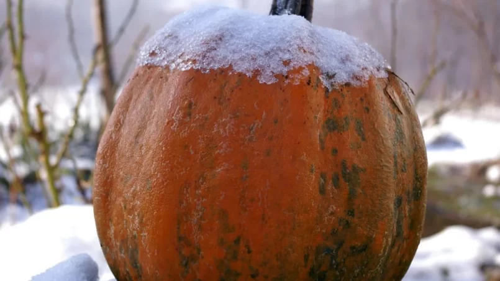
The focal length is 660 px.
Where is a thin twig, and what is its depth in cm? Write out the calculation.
Position in the image: (75, 110)
Edges: (54, 168), (96, 48)
Span in pixels = √((96 - 54)² + (168 - 48)²) = 127 px
Physical span ≈ 16.0 cm
Distance = focal length × physical span / span in pixels = 660 × 16.0 / 127 = 83.1 cm
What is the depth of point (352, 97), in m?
0.507
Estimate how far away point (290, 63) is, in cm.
49.6
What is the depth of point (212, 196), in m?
0.483
